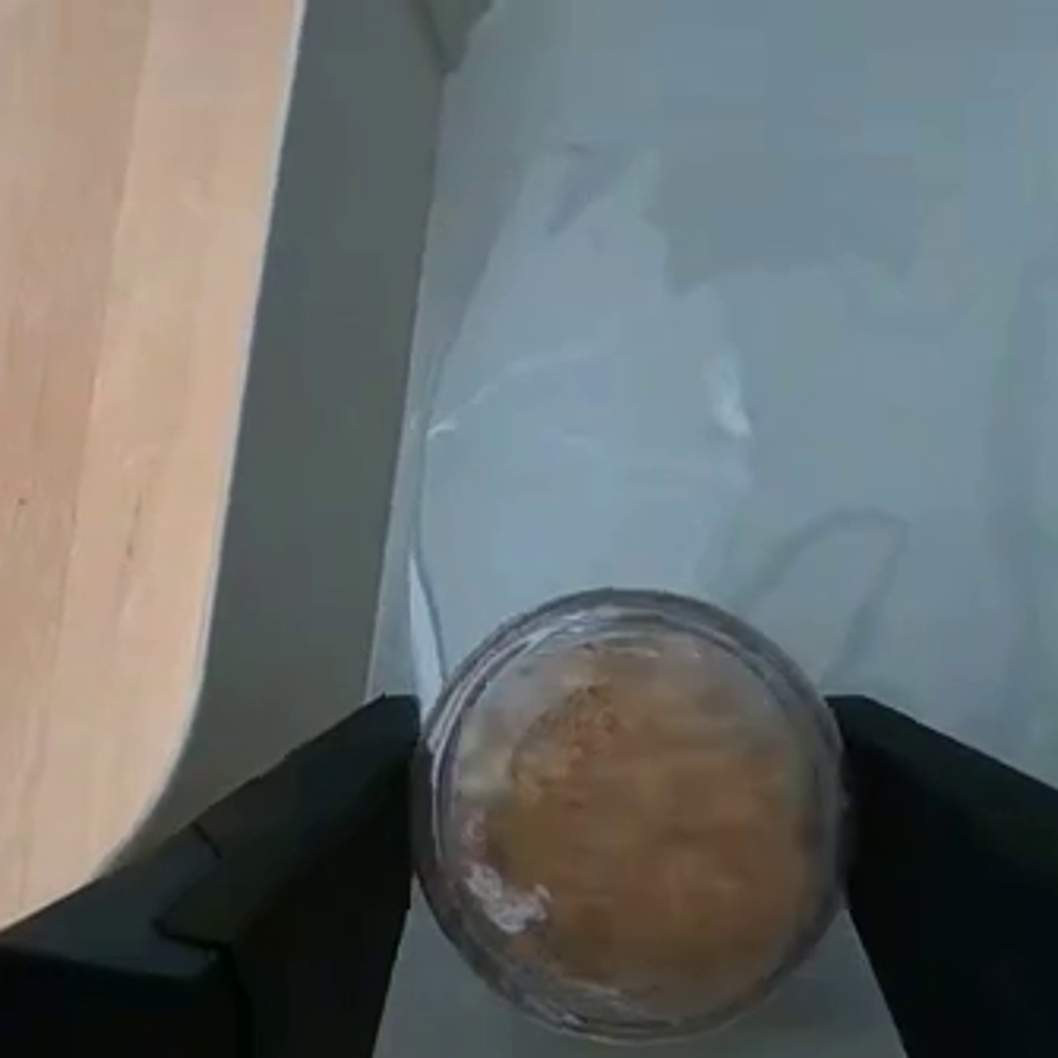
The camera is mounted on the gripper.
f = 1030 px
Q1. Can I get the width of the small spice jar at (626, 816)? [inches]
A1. 1.4

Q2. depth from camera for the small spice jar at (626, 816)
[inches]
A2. 3.3

